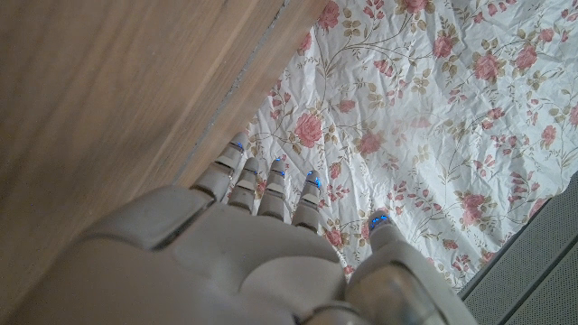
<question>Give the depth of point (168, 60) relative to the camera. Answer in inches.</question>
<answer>5.6 in</answer>
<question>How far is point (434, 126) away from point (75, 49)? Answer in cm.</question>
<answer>67.0 cm</answer>
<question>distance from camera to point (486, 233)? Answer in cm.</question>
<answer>61.2 cm</answer>
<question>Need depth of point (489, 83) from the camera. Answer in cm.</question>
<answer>51.4 cm</answer>
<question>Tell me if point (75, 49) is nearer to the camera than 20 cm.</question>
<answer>yes</answer>
